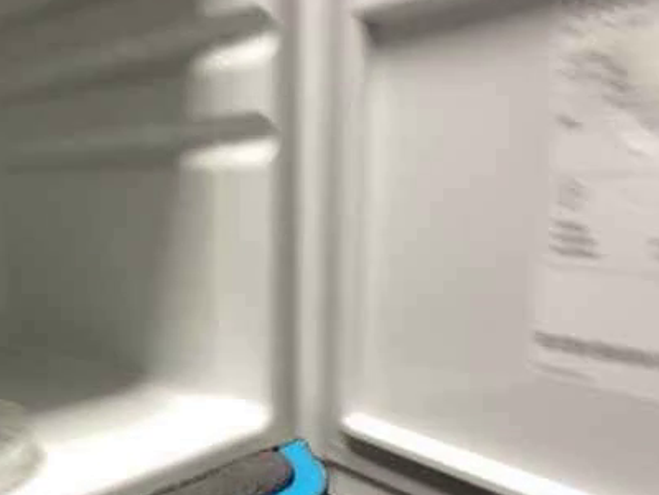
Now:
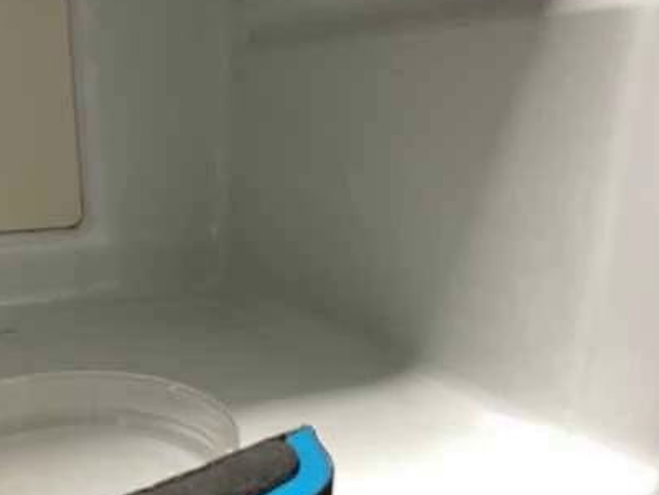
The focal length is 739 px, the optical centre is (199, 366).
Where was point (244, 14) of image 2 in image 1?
[2, 149]
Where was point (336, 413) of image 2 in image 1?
[94, 410]
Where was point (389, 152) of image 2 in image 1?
[109, 244]
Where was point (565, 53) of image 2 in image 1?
[188, 192]
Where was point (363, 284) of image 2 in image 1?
[105, 330]
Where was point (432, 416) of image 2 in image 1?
[151, 403]
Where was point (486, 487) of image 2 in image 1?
[178, 432]
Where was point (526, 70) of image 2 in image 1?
[172, 199]
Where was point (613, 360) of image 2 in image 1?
[235, 354]
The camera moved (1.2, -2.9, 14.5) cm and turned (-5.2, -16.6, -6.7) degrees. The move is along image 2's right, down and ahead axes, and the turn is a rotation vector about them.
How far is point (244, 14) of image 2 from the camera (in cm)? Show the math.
Match in image 1: (2, 149)
Lens distortion: small
Without the rotation = (2, 149) rotated by (5.2, 16.6, 6.7) degrees = (248, 72)
Shift in y = 72 − 14 = 58 px
Pixels from centre = 72 − 366 = -294 px
Depth = (focal length × move down − pixels from centre × move ahead) ÷ shift = (739 × (-2.9) − (-294) × 14.5) ÷ 58 = (-2143.1 − (-4263)) ÷ 58 = 2119.9 ÷ 58 = 36.6 cm
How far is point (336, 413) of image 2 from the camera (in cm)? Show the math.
Match in image 1: (94, 410)
Lens distortion: small
Without the rotation = (94, 410) rotated by (5.2, 16.6, 6.7) degrees = (309, 343)
Shift in y = 343 − 413 = -70 px
Pixels from centre = 343 − 366 = -23 px
Depth = (focal length × move down − pixels from centre × move ahead) ÷ shift = (739 × (-2.9) − (-23) × 14.5) ÷ (-70) = (-2143.1 − (-333.5)) ÷ (-70) = -1809.6 ÷ (-70) = 25.9 cm
